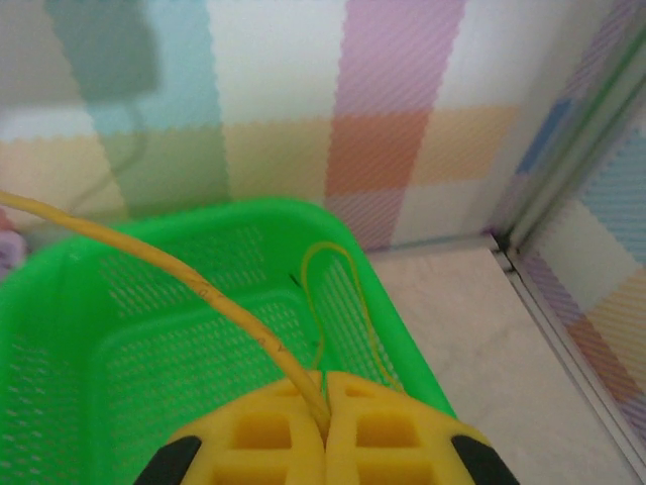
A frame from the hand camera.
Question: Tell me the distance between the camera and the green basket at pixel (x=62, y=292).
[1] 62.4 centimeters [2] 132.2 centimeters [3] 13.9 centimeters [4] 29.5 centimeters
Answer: 4

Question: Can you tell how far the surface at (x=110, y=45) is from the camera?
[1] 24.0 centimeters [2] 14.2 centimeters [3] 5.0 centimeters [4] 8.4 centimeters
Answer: 1

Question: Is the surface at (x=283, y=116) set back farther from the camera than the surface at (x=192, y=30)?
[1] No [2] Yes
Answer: 2

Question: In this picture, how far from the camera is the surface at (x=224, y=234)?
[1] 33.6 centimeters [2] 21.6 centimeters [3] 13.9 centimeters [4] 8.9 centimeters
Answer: 1

